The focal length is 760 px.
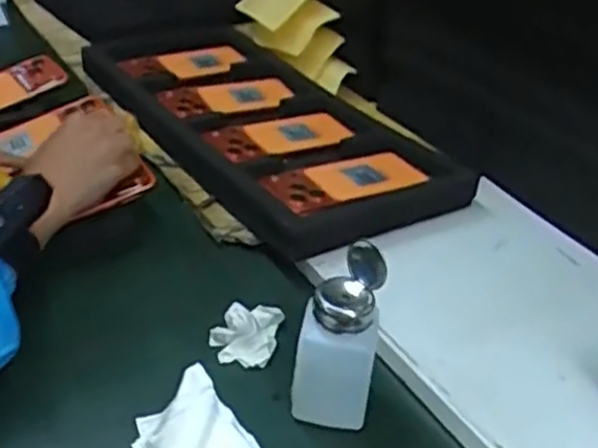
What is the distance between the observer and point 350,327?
495 mm

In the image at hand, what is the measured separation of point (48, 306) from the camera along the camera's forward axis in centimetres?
57.7

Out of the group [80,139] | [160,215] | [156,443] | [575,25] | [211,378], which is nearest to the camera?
[156,443]

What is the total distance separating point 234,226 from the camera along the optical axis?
720mm

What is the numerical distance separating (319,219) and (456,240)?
0.451 ft

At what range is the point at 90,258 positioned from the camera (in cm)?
61.3

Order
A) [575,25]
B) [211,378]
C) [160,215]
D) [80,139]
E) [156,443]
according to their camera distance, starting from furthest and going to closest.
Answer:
[575,25]
[160,215]
[80,139]
[211,378]
[156,443]

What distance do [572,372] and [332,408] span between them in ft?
0.628

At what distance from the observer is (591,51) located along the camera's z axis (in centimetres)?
87.5

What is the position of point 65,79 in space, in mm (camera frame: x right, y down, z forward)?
(-257, -160, 831)

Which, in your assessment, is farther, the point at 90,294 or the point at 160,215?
the point at 160,215

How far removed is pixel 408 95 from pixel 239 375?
1.680 ft

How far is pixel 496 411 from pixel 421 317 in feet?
0.323

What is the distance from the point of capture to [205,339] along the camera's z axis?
23.57 inches

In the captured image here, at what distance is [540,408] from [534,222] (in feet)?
0.768

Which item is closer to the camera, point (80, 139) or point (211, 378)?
point (211, 378)

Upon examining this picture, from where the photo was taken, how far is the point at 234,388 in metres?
0.559

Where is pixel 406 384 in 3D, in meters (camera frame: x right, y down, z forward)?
(0.076, 0.113, 0.540)

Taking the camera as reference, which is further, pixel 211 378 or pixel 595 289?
pixel 595 289

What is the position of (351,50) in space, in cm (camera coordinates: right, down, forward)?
(6.7, -22.4, 98.8)

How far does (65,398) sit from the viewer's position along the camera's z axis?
535mm

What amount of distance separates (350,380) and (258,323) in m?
0.104

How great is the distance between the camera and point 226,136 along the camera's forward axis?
0.827 m
